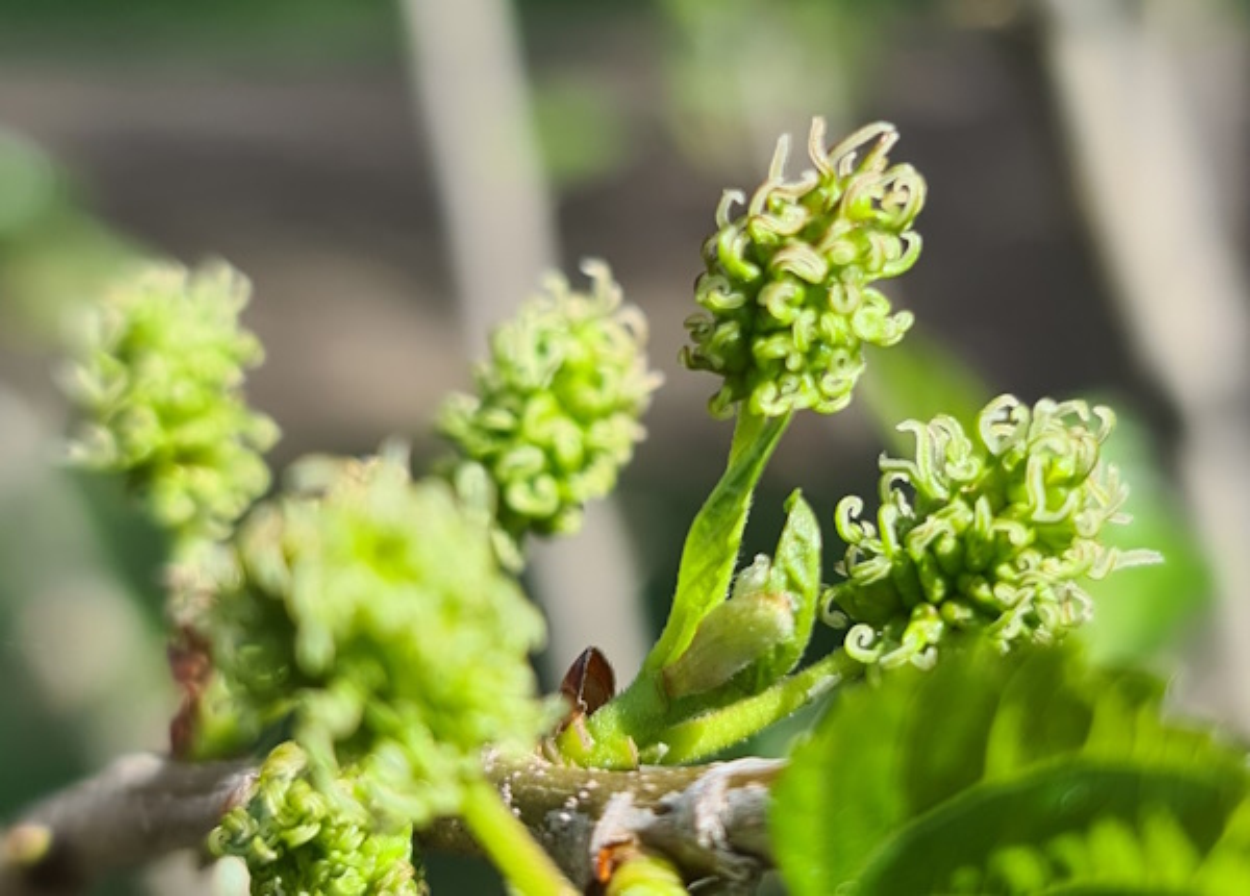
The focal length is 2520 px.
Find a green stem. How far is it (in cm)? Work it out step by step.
Location: (686, 603)
Edge pixels: (603, 765), (773, 419)
Size in pixels = √((773 − 603)² + (765 − 419)²) = 386 px
Real size ≈ 1.4 cm
Depth = focal length × real size / size in pixels = 2520 × 1.4 / 386 = 9.1 cm
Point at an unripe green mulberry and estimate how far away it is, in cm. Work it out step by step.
Location: (380, 636)
Edge pixels: (296, 474), (471, 778)
Size in pixels = √((471 − 296)² + (778 − 474)²) = 351 px
Real size ≈ 1.0 cm
Depth = focal length × real size / size in pixels = 2520 × 1.0 / 351 = 7.2 cm
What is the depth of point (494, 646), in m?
0.075
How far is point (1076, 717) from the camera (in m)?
0.076
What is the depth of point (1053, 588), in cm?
8.8
